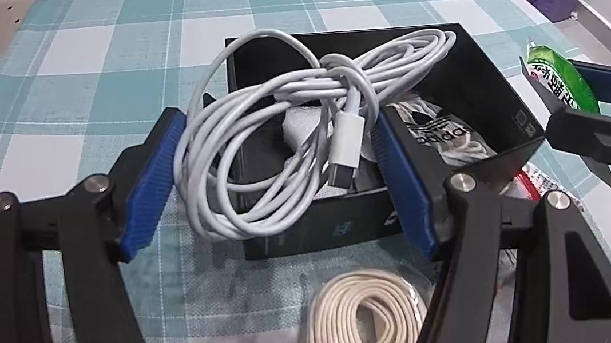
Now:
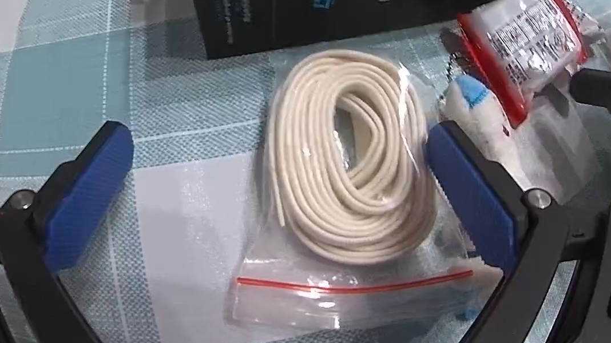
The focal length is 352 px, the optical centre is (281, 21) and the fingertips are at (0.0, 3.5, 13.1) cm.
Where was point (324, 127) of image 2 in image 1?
[349, 324]
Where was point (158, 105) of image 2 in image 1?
[206, 293]
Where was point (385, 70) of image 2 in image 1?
[397, 284]
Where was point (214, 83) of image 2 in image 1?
[251, 279]
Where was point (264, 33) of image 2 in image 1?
[293, 248]
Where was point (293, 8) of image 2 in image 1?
[317, 237]
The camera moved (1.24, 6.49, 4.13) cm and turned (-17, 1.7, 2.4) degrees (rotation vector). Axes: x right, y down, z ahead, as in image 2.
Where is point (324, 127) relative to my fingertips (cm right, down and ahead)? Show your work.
Match in image 1: (349, 324)
Lens distortion: too large to triangulate
Depth by eye ≈ 11.4 cm
Right of the camera = (x - centre x) · depth / focal length = (324 - 281) · 11.4 / 352 = 1.4 cm
Down from the camera = (y - centre y) · depth / focal length = (127 - 21) · 11.4 / 352 = 3.4 cm
From the fingertips = (right, down, depth) - fingertips = (1.4, 3.4, 11.4) - (0.0, 3.5, 13.1) = (1.4, -0.1, -1.7) cm
Would the fingertips close on that exact spot? yes
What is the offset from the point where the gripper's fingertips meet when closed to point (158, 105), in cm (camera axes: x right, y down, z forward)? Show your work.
Match in image 1: (206, 293)
Lens distortion: too large to triangulate
Depth by eye ≈ 14.1 cm
Right of the camera ≈ -5.3 cm
Down from the camera ≈ 3.6 cm
From the fingertips = (right, down, depth) - fingertips = (-5.3, 3.6, 14.1) - (0.0, 3.5, 13.1) = (-5.3, 0.1, 1.0) cm
Would the fingertips close on that exact spot? no
